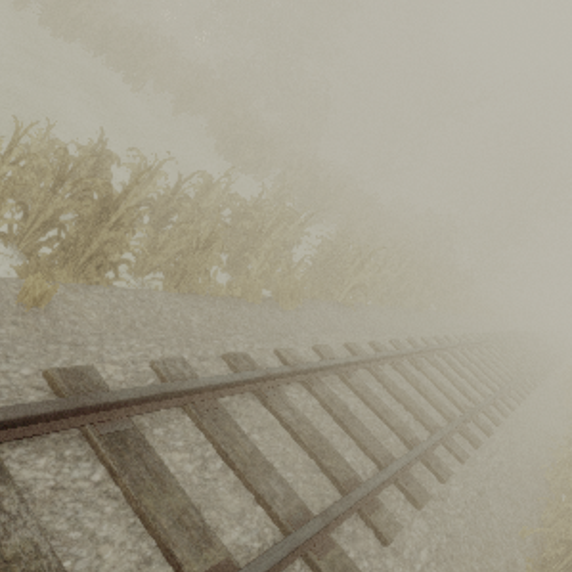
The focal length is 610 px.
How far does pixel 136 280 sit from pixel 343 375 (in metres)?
3.26

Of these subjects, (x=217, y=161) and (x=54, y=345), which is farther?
(x=217, y=161)

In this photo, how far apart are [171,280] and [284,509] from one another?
4350 millimetres

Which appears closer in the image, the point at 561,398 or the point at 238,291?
the point at 238,291

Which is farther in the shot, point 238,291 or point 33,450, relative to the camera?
point 238,291

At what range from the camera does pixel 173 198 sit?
33.5ft

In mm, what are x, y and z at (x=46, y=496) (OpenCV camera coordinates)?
(-1426, 1230, 3840)

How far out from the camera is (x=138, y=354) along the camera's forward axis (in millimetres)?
5775

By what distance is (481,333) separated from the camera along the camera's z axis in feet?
72.2

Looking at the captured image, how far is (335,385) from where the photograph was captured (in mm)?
8468

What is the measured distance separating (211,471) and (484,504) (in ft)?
17.7

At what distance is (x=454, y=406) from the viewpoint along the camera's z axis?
11603mm

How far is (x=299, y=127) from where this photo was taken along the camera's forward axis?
3109 cm

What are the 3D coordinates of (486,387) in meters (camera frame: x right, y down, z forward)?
(4.85, 2.33, 14.98)

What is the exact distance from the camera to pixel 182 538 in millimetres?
4218

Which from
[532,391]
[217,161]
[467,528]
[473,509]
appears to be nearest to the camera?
[467,528]

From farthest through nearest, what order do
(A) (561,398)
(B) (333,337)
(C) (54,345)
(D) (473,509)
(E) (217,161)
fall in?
(A) (561,398) → (E) (217,161) → (B) (333,337) → (D) (473,509) → (C) (54,345)

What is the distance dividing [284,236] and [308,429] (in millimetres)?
6614

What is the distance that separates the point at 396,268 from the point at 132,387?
1250cm

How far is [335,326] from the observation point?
446 inches
